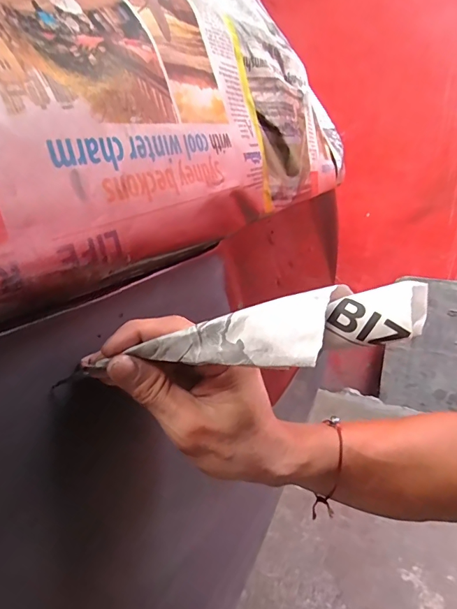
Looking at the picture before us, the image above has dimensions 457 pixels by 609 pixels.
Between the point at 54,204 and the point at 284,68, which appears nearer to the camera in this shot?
the point at 54,204

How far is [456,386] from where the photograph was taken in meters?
2.301

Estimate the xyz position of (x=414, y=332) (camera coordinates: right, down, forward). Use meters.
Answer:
(0.085, 0.013, 0.192)

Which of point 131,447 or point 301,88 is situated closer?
point 131,447

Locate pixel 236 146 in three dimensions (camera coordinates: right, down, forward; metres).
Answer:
(0.008, -0.150, 0.398)

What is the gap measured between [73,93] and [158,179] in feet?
0.251

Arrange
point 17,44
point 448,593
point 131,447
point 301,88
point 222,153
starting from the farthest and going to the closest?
point 448,593 → point 301,88 → point 222,153 → point 131,447 → point 17,44

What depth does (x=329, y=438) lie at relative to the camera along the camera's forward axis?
0.958 feet

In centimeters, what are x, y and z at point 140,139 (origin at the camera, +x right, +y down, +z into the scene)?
(-5.8, -10.9, 27.6)

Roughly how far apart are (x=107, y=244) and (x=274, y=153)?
31.5cm

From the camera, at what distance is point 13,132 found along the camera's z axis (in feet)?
0.651

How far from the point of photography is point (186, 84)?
0.335 metres

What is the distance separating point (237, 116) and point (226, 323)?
11.13 inches

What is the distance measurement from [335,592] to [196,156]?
139.5 cm

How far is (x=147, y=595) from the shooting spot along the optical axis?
366 mm

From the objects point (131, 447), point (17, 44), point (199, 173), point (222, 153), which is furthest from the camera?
point (222, 153)

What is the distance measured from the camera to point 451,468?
1.033 feet

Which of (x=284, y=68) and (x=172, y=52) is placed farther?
(x=284, y=68)

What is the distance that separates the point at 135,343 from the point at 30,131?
0.119 m

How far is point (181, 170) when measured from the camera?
31.4 cm

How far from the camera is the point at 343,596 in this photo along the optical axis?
1.248 meters

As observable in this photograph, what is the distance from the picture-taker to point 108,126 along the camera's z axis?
251mm

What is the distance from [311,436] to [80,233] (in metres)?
0.198
